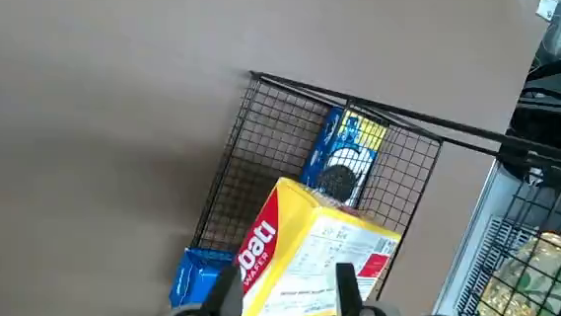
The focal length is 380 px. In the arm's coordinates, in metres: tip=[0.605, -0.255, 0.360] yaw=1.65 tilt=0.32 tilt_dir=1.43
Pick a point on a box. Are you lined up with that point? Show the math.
Box: at (344, 152)
Going straight down, the gripper lands at: (220, 140)
Gap right in the image: about 0.141 m
Gap up in the image: about -0.012 m
Image right, in the arm's axes = (cos(yaw), sin(yaw)) = (cos(1.65), sin(1.65)) = (-0.079, 0.997)
Image up, in the arm's axes = (-sin(yaw), cos(yaw)) = (-0.997, -0.079)
Move = gap right * image right + gap up * image up = 0.141 * (-0.079, 0.997) + (-0.012) * (-0.997, -0.079) = (0.001, 0.142) m
New position = tip + move = (0.605, -0.255) + (0.001, 0.142) = (0.606, -0.113) m
Distance to move = sqrt(0.001^2 + 0.142^2) = 0.142 m
Lined up (within 0.02 m)? 0.142 >= 0.02, so no
